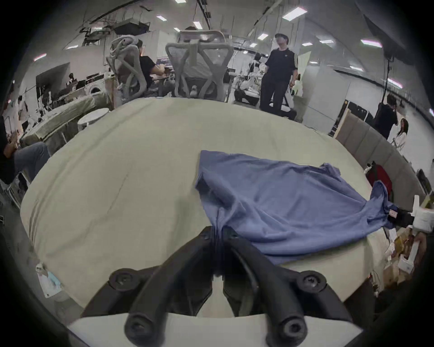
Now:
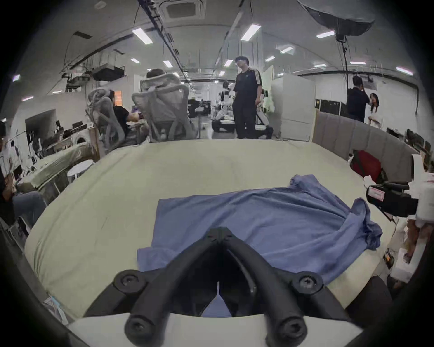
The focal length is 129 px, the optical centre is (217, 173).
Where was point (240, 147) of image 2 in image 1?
[273, 121]
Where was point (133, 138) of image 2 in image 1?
[155, 91]
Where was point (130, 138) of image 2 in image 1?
[152, 91]
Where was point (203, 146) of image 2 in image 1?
[237, 111]
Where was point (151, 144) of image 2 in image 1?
[178, 98]
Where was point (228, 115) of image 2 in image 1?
[252, 87]
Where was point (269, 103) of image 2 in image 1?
[298, 87]
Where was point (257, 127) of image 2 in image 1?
[282, 107]
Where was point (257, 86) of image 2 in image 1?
[294, 69]
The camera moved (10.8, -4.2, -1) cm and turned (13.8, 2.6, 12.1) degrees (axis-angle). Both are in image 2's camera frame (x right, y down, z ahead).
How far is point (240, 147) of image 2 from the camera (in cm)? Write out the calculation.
Same point in image 1: (273, 121)
Lens distortion: too large to triangulate
Depth by eye ≈ 83.3 cm
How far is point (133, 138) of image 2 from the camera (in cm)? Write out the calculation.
Same point in image 1: (155, 91)
Lens distortion: too large to triangulate
Depth by eye ≈ 128.5 cm
